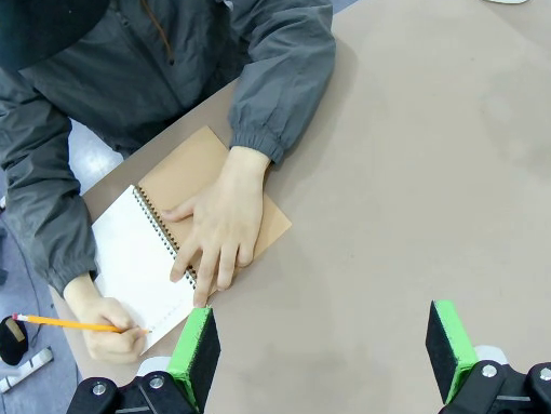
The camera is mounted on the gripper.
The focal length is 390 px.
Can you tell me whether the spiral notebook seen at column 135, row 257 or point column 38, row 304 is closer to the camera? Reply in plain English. Of the spiral notebook seen at column 135, row 257 and point column 38, row 304, the one in front from the camera's view is the spiral notebook seen at column 135, row 257.
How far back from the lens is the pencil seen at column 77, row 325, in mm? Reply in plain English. Measured from the camera, the pencil seen at column 77, row 325 is 434 mm away.
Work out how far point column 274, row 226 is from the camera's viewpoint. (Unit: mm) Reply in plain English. From where the picture was taken, point column 274, row 226 is about 484 mm away.
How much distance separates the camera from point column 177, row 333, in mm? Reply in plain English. The distance between the lens and point column 177, row 333 is 474 mm.
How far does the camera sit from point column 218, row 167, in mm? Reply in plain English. The camera's distance to point column 218, row 167 comes out to 531 mm.
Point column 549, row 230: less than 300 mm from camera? No
